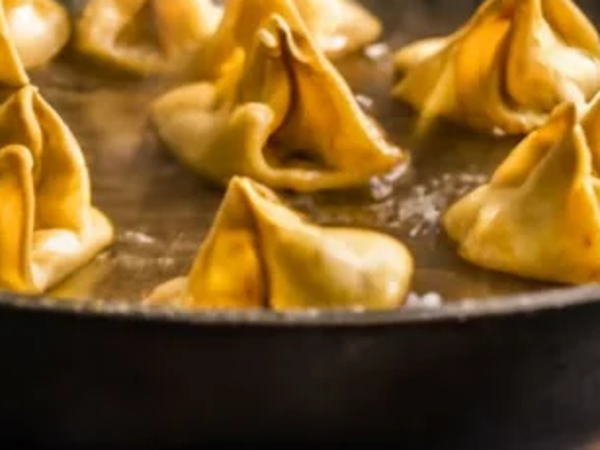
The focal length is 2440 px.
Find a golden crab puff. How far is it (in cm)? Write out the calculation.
Position in the image: (288, 261)
Opposite edges: (151, 292), (413, 269)
Apparent size = √((413 - 151)² + (292 - 269)²) = 263 px
Real size ≈ 5.6 cm
Distance = focal length · real size / apparent size = 2440 · 5.6 / 263 = 52.0 cm
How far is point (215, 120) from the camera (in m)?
0.609
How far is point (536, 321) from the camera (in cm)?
45.8
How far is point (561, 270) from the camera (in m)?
0.545
